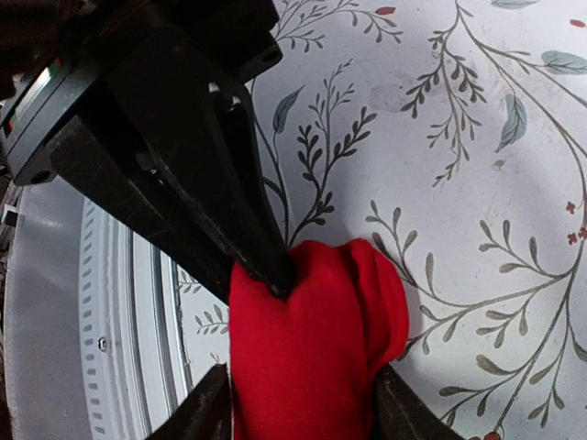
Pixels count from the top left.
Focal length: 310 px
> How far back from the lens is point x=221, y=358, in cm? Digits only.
13
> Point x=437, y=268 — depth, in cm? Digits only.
10
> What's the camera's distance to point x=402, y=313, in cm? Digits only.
9
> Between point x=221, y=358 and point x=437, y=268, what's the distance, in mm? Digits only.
98
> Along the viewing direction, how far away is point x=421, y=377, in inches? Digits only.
3
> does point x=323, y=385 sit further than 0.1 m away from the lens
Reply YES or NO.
NO.
